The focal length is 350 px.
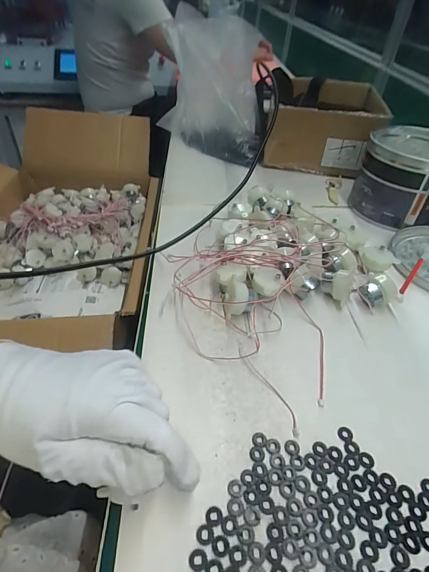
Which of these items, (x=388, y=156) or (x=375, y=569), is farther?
(x=388, y=156)

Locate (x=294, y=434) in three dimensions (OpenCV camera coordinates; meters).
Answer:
(0.059, 0.109, 0.265)

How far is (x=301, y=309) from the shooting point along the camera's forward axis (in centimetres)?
35.5

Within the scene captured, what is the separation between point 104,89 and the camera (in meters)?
1.119

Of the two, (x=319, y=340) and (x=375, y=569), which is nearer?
(x=375, y=569)

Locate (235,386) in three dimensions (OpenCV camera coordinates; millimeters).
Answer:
(17, 81, 291)

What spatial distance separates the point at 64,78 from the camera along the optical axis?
1335 millimetres

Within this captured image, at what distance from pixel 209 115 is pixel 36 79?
1.123 m

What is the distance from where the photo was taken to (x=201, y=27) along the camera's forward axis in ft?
1.809

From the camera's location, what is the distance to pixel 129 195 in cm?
70.0

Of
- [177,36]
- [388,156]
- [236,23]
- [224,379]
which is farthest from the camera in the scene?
[177,36]

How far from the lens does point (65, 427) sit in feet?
0.661

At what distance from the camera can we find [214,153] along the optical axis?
63.4 cm

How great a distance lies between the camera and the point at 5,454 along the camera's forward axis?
20.2 centimetres

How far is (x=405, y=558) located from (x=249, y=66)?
2.063 feet

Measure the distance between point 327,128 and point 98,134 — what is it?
448mm

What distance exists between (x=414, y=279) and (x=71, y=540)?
1.440 feet

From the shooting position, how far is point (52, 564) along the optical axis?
0.968 feet

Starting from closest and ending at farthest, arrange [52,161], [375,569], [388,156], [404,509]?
[375,569] < [404,509] < [388,156] < [52,161]

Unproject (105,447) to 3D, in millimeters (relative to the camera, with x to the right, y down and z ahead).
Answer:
(-62, 91, 202)

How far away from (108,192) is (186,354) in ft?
1.739

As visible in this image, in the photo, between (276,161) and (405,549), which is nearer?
(405,549)
